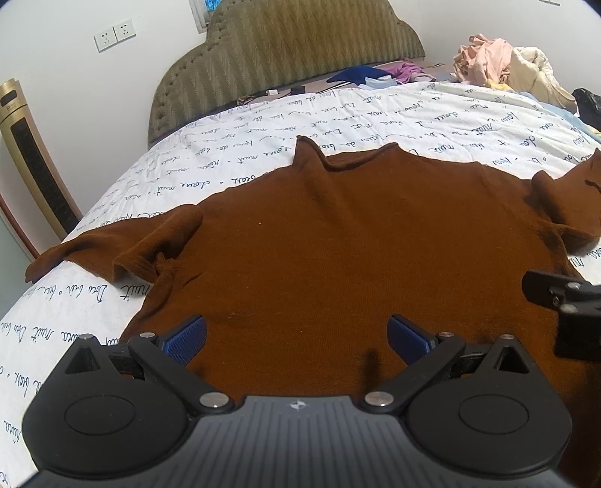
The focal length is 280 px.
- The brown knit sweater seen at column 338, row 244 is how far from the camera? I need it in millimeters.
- Looks like 247 mm.
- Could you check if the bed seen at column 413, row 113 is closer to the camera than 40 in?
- Yep.
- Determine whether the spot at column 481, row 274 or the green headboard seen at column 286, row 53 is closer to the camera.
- It looks like the spot at column 481, row 274 is nearer.
